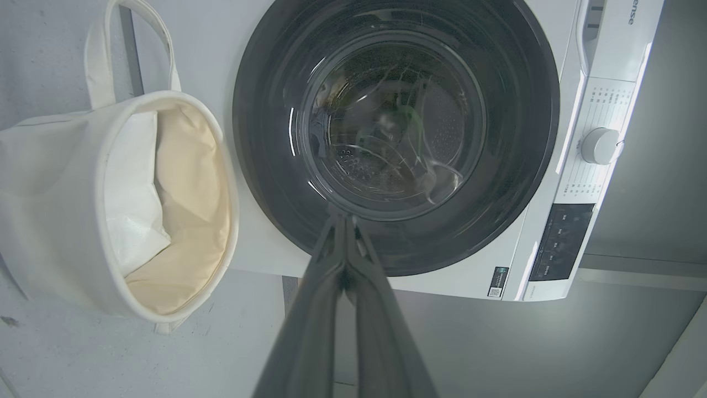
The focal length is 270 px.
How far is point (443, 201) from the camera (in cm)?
44.6
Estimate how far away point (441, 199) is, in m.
0.45
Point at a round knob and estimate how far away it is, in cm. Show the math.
Pixel: (599, 146)
Edges: (602, 127), (602, 164)
Span in pixels = 164 - 127 = 37 px
Actual span ≈ 5.5 cm
Distance from the camera = focal length · actual span / span in pixels = 270 · 5.5 / 37 = 40.1 cm
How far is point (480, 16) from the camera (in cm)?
35.8
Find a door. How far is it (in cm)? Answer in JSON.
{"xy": [518, 110], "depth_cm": 39.1}
